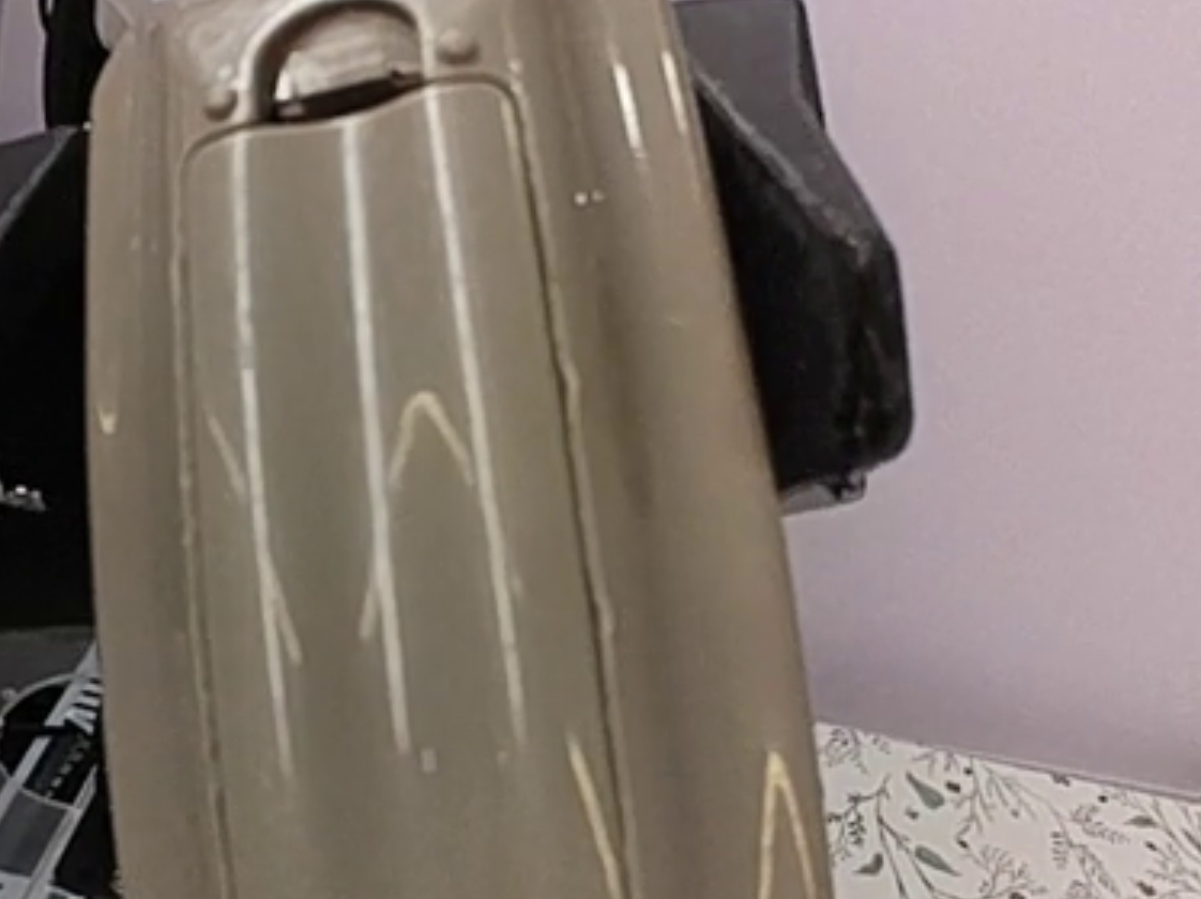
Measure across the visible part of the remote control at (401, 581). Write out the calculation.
Real size: about 4.6 cm
Edge pixels: (97, 621), (782, 532)
Size in the image = sqrt((782 - 97)^2 + (621 - 532)^2) = 691 px
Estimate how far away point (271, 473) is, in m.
0.07
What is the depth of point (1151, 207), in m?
0.55
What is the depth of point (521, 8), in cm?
7.0
